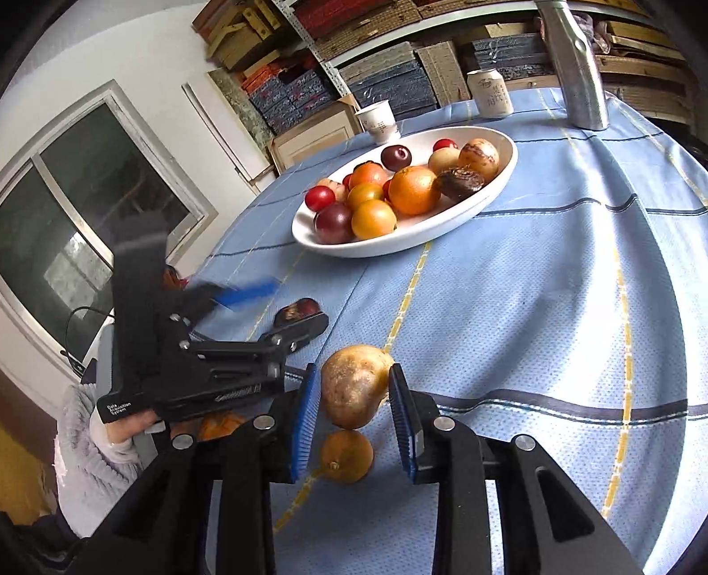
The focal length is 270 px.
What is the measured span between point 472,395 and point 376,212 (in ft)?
0.517

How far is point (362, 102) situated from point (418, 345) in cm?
144.5

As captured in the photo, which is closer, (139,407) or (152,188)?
(139,407)

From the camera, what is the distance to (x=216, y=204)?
1363 millimetres

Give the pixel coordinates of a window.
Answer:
(87, 213)

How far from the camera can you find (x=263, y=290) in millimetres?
245

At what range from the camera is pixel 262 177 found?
5.201 ft

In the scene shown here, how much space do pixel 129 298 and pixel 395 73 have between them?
1429 millimetres

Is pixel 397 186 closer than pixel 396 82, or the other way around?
pixel 397 186

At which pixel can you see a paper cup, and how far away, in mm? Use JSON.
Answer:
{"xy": [378, 119], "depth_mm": 455}

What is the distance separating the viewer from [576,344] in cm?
10.4

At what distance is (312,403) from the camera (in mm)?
98

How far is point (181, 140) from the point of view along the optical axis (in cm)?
114.0

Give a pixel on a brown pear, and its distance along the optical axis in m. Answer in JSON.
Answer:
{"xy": [354, 386], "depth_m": 0.118}

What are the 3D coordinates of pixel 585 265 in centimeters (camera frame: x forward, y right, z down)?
(12.7, 14.6, -1.7)

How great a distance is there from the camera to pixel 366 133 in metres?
0.609

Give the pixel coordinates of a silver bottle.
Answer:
(576, 70)

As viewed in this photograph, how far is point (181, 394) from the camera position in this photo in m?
0.115

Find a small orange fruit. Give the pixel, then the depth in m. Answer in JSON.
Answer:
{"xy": [347, 458], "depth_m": 0.108}

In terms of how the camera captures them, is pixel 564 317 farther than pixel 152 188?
No

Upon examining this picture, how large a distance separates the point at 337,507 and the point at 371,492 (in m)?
0.021

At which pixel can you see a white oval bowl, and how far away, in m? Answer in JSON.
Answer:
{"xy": [496, 186], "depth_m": 0.172}

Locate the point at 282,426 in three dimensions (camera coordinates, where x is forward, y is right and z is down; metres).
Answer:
(0.077, -0.023, 0.044)
